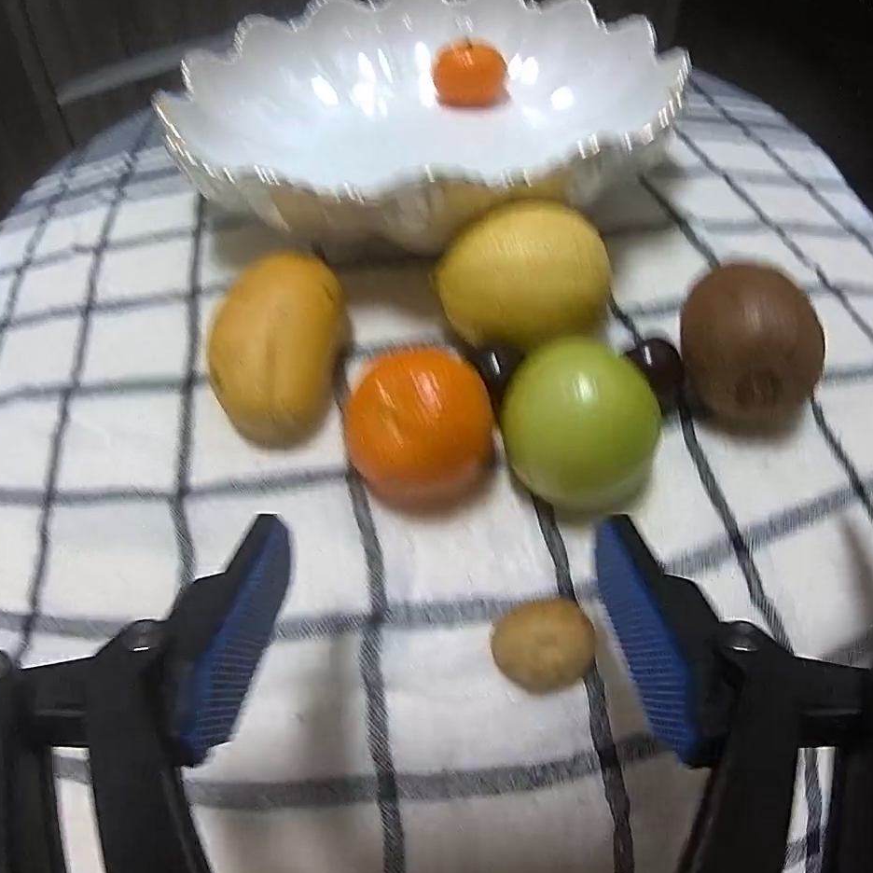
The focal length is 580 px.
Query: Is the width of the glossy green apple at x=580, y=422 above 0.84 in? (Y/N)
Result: Y.
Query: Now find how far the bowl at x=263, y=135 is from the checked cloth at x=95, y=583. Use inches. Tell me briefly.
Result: Just about 10.3 in.
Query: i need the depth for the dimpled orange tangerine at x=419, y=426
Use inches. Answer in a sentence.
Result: The dimpled orange tangerine at x=419, y=426 sits about 6.2 in away.
